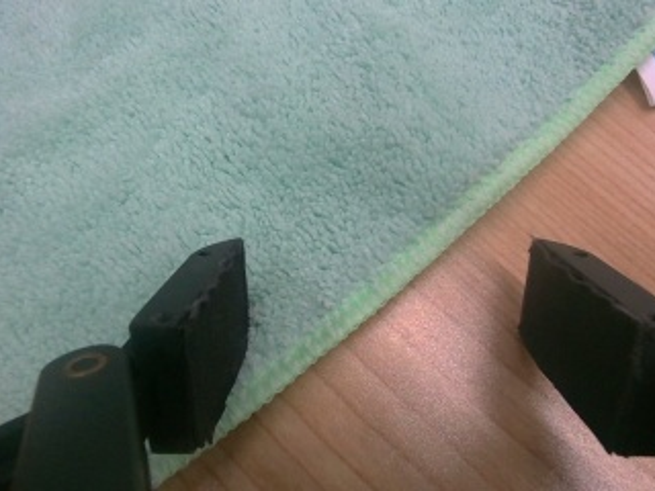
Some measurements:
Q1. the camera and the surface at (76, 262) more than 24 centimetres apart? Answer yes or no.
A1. no

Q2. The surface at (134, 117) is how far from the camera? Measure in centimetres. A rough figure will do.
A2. It's 14 centimetres away.

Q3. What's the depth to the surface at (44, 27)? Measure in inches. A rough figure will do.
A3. It's about 6 inches away.

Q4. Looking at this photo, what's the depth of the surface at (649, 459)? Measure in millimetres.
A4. 87 millimetres or so.

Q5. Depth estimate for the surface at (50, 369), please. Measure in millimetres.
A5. Depth: 61 millimetres.

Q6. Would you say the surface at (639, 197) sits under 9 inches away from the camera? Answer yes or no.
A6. yes

